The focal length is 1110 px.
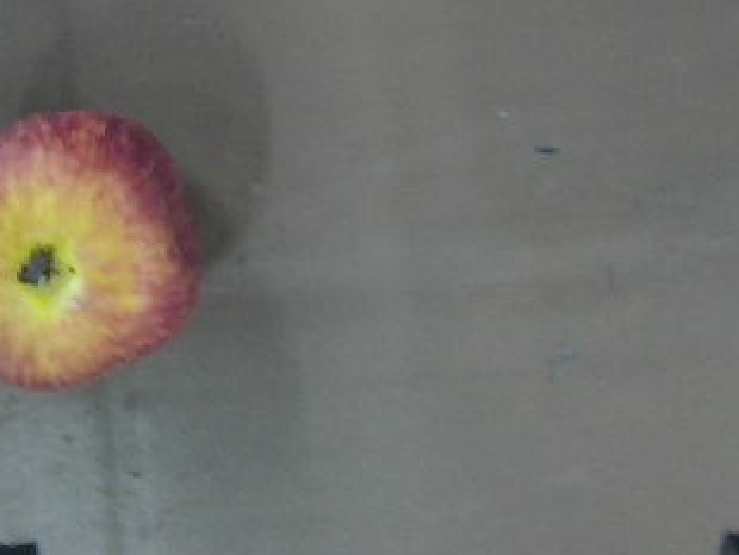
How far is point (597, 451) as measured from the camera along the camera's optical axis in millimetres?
329

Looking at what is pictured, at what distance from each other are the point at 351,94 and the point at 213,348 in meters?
0.08

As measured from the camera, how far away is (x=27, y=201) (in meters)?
0.25

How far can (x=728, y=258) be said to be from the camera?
32.1 cm

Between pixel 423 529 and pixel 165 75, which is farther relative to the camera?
pixel 423 529

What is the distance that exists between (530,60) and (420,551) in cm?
14.5

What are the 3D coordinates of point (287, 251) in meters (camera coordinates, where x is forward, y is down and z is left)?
(0.317, -0.008, 0.024)

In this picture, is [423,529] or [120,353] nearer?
[120,353]

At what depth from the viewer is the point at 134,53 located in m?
0.31

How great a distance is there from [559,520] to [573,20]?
5.65 inches

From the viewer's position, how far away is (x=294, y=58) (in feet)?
1.01

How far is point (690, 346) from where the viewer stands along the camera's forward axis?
1.067ft

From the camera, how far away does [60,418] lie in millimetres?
322

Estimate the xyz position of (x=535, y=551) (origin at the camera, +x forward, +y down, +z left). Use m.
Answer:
(0.334, 0.079, -0.047)

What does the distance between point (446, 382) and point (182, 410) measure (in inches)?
3.03

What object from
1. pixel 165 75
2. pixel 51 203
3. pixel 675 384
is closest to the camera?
pixel 51 203

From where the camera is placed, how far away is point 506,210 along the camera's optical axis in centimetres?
31.7

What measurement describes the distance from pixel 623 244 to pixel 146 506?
0.515ft

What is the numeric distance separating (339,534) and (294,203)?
0.10m

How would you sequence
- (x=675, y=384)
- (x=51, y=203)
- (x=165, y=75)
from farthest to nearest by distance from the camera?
(x=675, y=384) → (x=165, y=75) → (x=51, y=203)

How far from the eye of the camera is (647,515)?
33.3cm

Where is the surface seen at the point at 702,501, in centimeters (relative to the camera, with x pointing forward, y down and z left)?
(33.3, 6.4, -9.5)

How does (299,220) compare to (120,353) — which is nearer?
(120,353)
